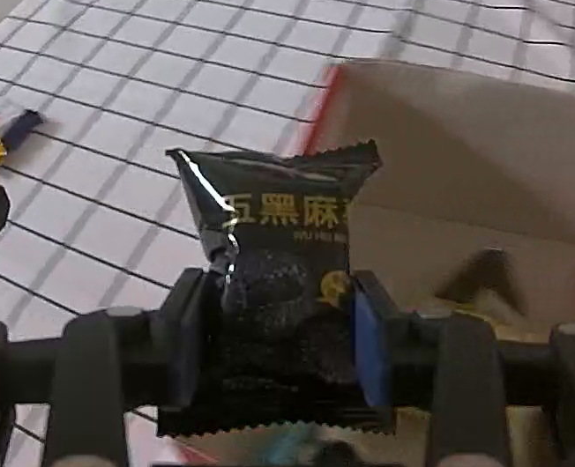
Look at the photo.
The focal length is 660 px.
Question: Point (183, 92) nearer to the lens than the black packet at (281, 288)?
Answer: No.

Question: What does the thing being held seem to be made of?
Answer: It seems to be made of thin, shiny plastic or foil film.

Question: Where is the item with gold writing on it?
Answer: Between the gripper's fingers

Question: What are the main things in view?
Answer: Black packet, gripper fingers, open box, checked surface

